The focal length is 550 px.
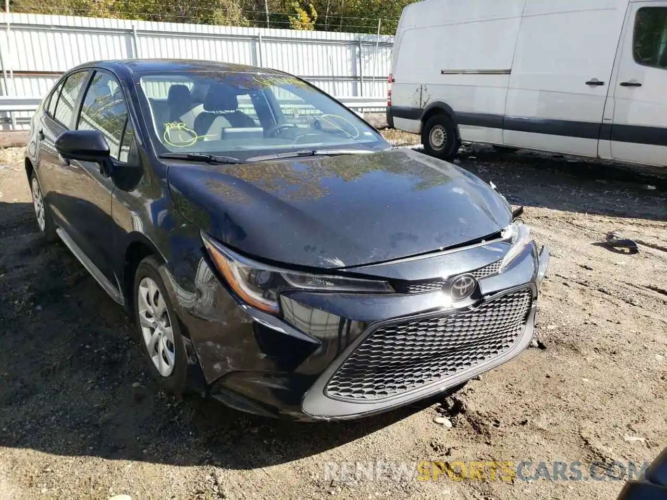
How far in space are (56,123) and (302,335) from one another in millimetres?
3245

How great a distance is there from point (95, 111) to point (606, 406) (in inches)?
137

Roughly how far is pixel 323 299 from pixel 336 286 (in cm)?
8

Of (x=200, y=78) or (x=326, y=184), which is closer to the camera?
(x=326, y=184)

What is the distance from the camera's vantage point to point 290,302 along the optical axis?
2082 mm

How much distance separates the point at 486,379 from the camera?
2957 millimetres

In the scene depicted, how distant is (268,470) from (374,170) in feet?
5.19

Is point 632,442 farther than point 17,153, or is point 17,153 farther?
point 17,153

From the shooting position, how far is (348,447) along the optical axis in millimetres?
2453

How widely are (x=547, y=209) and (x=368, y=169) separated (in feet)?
13.1

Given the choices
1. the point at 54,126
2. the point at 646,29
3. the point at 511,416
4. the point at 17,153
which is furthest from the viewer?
the point at 17,153

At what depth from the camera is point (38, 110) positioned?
4.95 metres

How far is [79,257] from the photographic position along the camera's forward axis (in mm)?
3742

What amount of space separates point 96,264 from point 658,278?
4102 millimetres

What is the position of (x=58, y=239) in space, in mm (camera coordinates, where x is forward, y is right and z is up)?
(4707, -2364, 87)

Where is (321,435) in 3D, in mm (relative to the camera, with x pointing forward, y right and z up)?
(2533, -57, -856)

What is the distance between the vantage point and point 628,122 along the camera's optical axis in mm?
6758

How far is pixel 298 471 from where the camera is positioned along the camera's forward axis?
231 cm

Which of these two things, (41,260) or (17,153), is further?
(17,153)

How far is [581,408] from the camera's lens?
2.72 metres

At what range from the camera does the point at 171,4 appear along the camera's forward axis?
79.9ft

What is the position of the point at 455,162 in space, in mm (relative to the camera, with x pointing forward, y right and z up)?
(9117, 2023, 1451)

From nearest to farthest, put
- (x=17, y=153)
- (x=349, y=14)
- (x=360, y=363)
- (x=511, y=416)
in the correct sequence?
1. (x=360, y=363)
2. (x=511, y=416)
3. (x=17, y=153)
4. (x=349, y=14)
